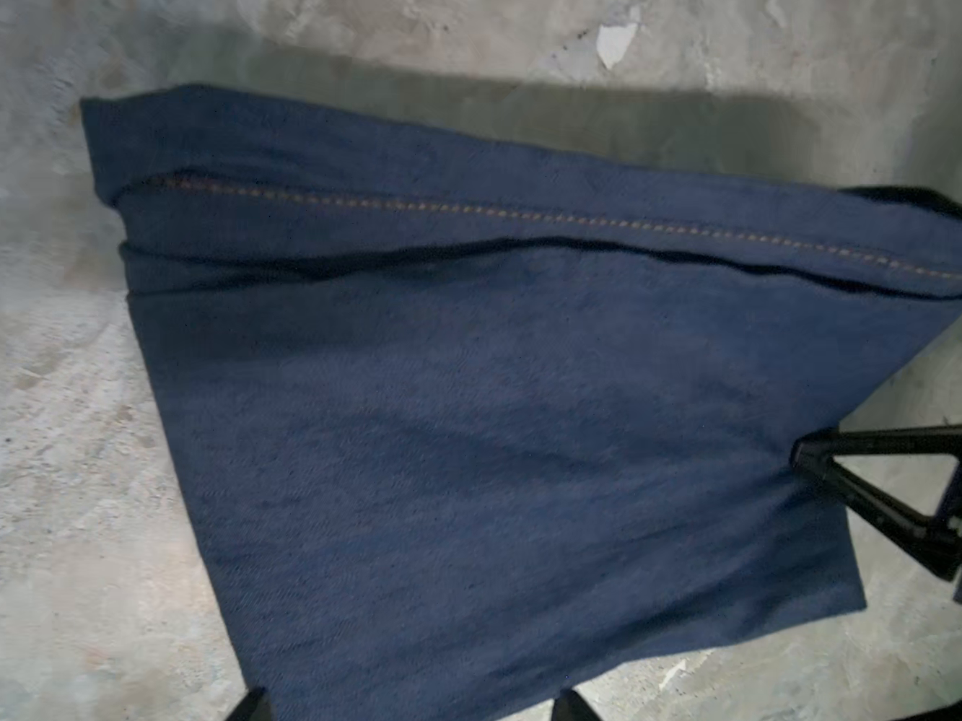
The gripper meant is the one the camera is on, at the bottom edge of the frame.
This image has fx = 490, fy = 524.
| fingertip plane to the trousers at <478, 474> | 114 millimeters |
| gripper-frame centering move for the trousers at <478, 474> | Right: 28 millimeters, down: 22 millimeters |
